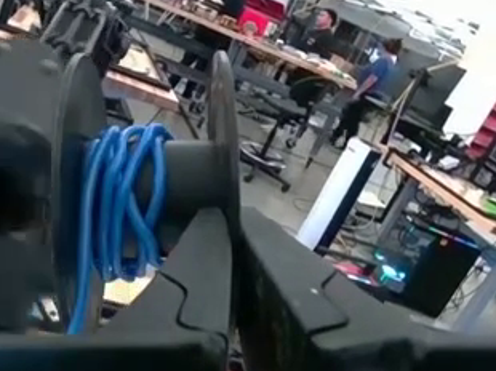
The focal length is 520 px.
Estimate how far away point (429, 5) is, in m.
4.95
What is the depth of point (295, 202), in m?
4.13
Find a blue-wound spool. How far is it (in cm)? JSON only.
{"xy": [112, 219], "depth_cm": 11.7}
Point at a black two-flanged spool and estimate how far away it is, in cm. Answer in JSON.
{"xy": [202, 162], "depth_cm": 11.9}
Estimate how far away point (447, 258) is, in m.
3.11
